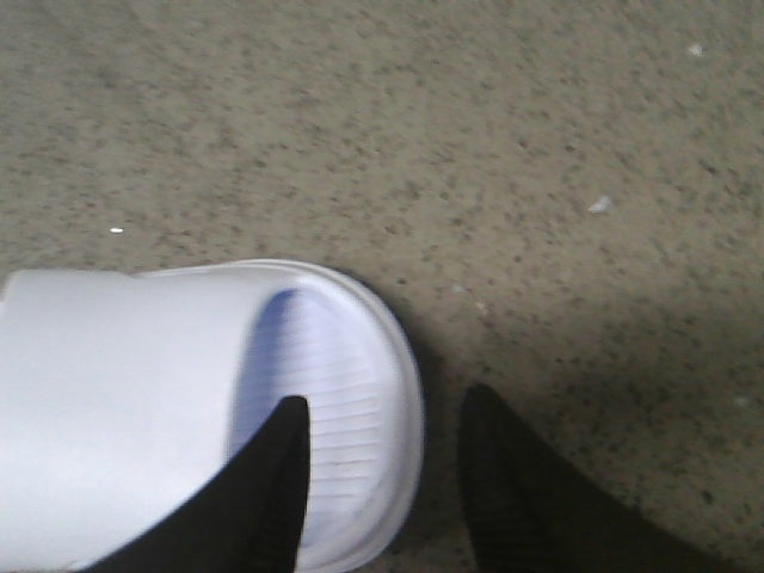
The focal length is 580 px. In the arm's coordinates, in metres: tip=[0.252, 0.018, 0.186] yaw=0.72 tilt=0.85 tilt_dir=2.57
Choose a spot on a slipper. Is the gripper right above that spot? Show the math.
Slipper: pixel (139, 381)
Where the gripper would land: (460, 471)
Error right in the image ≈ -0.077 m
Error up in the image ≈ 0.023 m
Image right, in the arm's axes = (cos(yaw), sin(yaw)) = (cos(0.72), sin(0.72)) = (0.752, 0.659)
Image up, in the arm's axes = (-sin(yaw), cos(yaw)) = (-0.659, 0.752)
Move = error right · image right + error up · image up = -0.077 · (0.752, 0.659) + 0.023 · (-0.659, 0.752) = (-0.073, -0.033) m
New position = tip + move = (0.252, 0.018) + (-0.073, -0.033) = (0.179, -0.015) m
Distance to move = √((-0.073)² + (-0.033)²) = 0.080 m
Lined up (within 0.02 m)? 0.080 ≥ 0.02, so no
